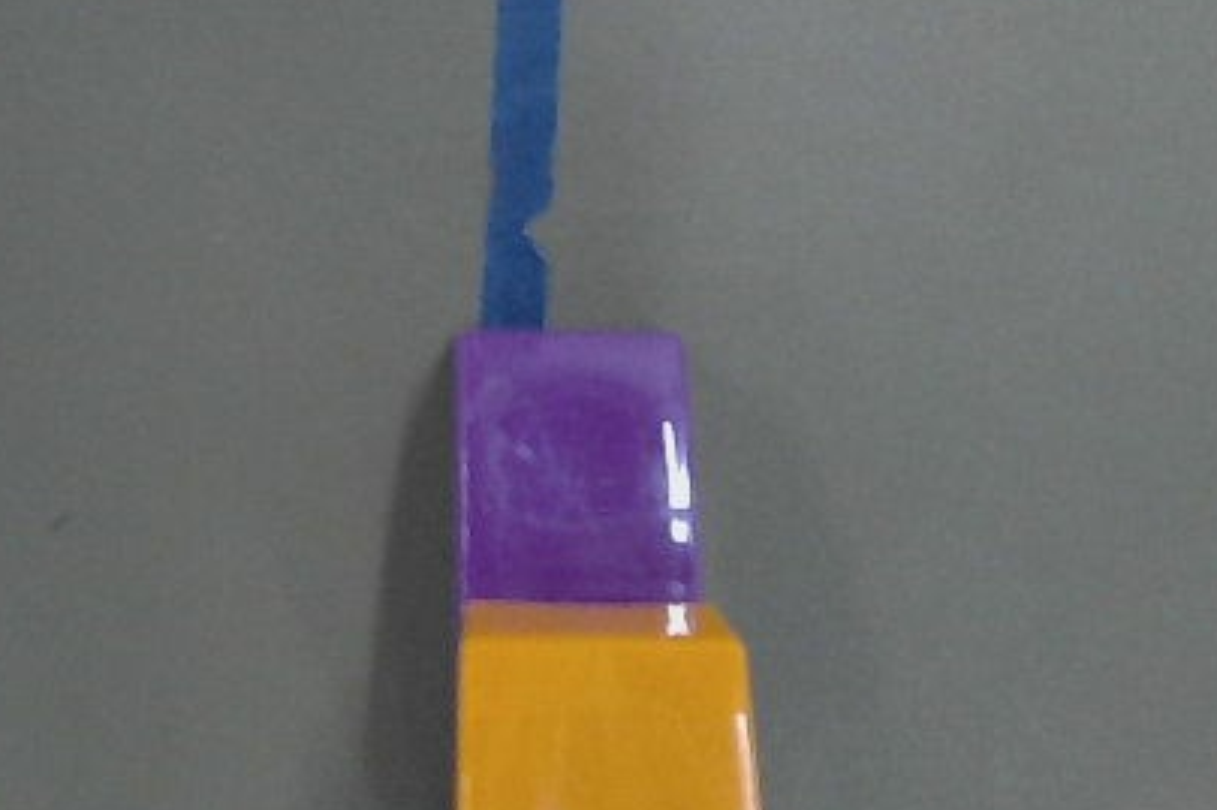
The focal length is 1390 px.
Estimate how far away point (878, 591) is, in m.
0.209
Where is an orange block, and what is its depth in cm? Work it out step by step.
Position in the image: (603, 757)
Endpoints: (459, 785), (754, 785)
Apparent size = 754 - 459 = 295 px
True size ~ 3.1 cm
Distance = focal length * true size / apparent size = 1390 * 3.1 / 295 = 14.6 cm
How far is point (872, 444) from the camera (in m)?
0.209
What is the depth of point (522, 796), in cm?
14.6
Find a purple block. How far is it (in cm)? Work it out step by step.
Position in the image: (570, 420)
Endpoints: (459, 466), (685, 466)
Apparent size = 685 - 459 = 226 px
True size ~ 3.0 cm
Distance = focal length * true size / apparent size = 1390 * 3.0 / 226 = 18.5 cm
